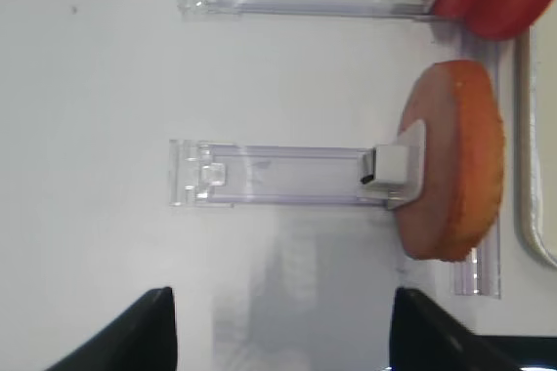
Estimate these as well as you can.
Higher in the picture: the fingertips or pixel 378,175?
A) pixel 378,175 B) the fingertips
A
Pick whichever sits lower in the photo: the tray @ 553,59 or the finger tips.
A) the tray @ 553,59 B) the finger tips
B
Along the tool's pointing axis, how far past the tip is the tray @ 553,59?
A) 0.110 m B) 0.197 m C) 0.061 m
B
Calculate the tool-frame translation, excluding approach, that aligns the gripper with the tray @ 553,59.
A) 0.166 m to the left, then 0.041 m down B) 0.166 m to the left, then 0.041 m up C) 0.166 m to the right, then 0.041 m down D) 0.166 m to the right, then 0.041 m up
D
